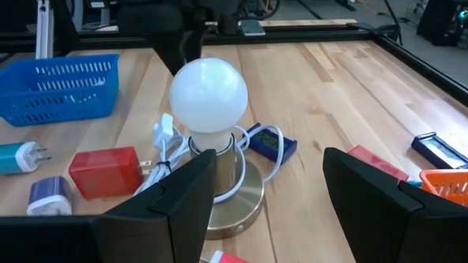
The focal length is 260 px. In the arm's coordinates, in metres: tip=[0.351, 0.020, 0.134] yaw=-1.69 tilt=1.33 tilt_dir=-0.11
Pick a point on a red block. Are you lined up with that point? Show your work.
Red block: pixel (105, 170)
Where the gripper would land if it went straight down: below the image
Gap right in the image: about -0.156 m
Gap up in the image: about 0.096 m
Image right, in the arm's axes = (cos(yaw), sin(yaw)) = (cos(-1.69), sin(-1.69)) = (-0.119, -0.993)
Image up, in the arm's axes = (-sin(yaw), cos(yaw)) = (0.993, -0.119)
Move = gap right * image right + gap up * image up = -0.156 * (-0.119, -0.993) + 0.096 * (0.993, -0.119) = (0.114, 0.143) m
New position = tip + move = (0.351, 0.020) + (0.114, 0.143) = (0.465, 0.163) m
Length of the move = sqrt(0.114^2 + 0.143^2) = 0.183 m
Lined up (within 0.02 m)? 0.183 >= 0.02, so no
